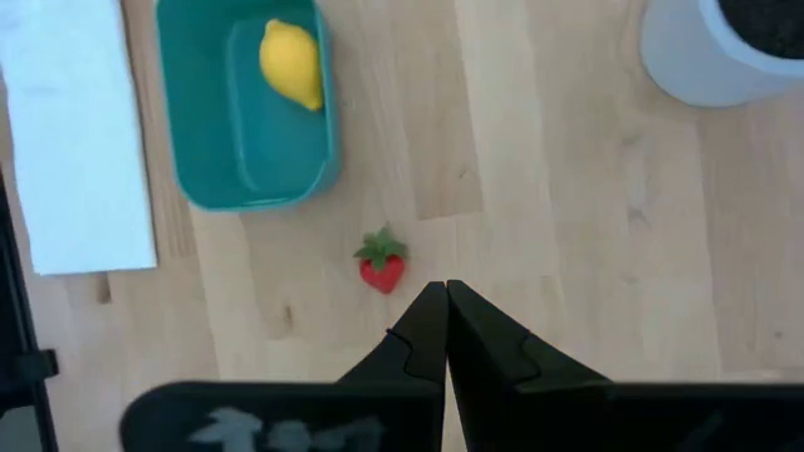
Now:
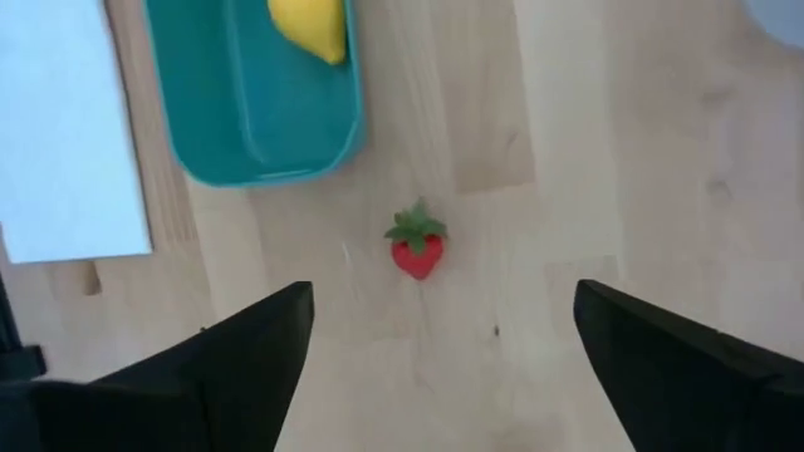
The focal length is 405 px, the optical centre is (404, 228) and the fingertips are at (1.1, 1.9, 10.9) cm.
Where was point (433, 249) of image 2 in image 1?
[394, 267]
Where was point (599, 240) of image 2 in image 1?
[539, 260]
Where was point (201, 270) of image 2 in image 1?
[199, 283]
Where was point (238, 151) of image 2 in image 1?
[232, 181]
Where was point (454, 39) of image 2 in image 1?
[414, 93]
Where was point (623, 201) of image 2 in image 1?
[558, 226]
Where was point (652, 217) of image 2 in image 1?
[582, 240]
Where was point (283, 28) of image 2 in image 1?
[271, 82]
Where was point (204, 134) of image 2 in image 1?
[204, 167]
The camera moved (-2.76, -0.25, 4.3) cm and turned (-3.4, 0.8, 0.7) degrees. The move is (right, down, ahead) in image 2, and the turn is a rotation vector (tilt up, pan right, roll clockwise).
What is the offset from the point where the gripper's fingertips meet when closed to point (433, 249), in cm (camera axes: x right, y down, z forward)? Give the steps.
Match in image 1: (394, 267)
Lens distortion: small
Without the rotation = (394, 267) rotated by (3.4, -0.8, -0.7) degrees = (389, 243)
Disparity in x = 389 - 433 = -44 px
Pixels from centre = 389 - 404 = -15 px
Depth = (focal length × move right - pixels from centre × move ahead) / disparity = (405 × (-2.76) - (-15) × 4.3) / (-44) = (-1117.8 - (-64.5)) / (-44) = -1053.3 / (-44) = 23.9 cm
Right of the camera = (x - centre x) × depth / focal length = (433 - 404) × 23.9 / 405 = 1.7 cm
Down from the camera = (y - centre y) × depth / focal length = (249 - 228) × 23.9 / 405 = 1.2 cm
From the fingertips = (right, down, depth) - fingertips = (1.7, 1.2, 23.9) - (1.1, 1.9, 10.9) = (0.6, -0.7, 13.0) cm
Between the fingers? no
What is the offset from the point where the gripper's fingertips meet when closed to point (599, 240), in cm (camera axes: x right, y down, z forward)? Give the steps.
Match in image 1: (539, 260)
Lens distortion: small
Without the rotation = (539, 260) rotated by (3.4, -0.8, -0.7) degrees = (533, 234)
Disparity in x = 533 - 599 = -66 px
Pixels from centre = 533 - 404 = 129 px
Depth = (focal length × move right - pixels from centre × move ahead) / disparity = (405 × (-2.76) - 129 × 4.3) / (-66) = (-1117.8 - 554.7) / (-66) = -1672.5 / (-66) = 25.3 cm
Right of the camera = (x - centre x) × depth / focal length = (599 - 404) × 25.3 / 405 = 12.2 cm
Down from the camera = (y - centre y) × depth / focal length = (240 - 228) × 25.3 / 405 = 0.7 cm
From the fingertips = (right, down, depth) - fingertips = (12.2, 0.7, 25.3) - (1.1, 1.9, 10.9) = (11.1, -1.2, 14.4) cm
Between the fingers? no
